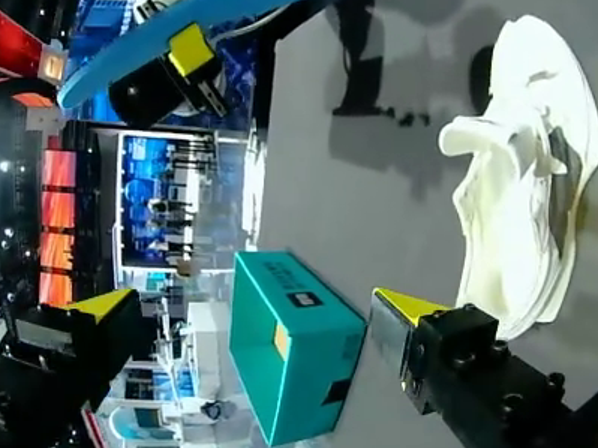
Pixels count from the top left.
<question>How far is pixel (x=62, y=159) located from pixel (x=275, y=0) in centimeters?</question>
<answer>660 cm</answer>
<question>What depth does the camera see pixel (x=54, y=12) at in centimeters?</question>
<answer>381 cm</answer>
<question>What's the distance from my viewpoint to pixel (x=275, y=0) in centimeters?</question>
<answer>19 cm</answer>
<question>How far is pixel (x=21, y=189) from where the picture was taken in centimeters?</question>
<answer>445 cm</answer>
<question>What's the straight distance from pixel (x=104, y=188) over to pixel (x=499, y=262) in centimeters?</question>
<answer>648 cm</answer>
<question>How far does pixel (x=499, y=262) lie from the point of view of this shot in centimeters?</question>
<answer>22 cm</answer>
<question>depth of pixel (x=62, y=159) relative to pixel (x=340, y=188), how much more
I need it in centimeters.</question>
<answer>425 cm</answer>
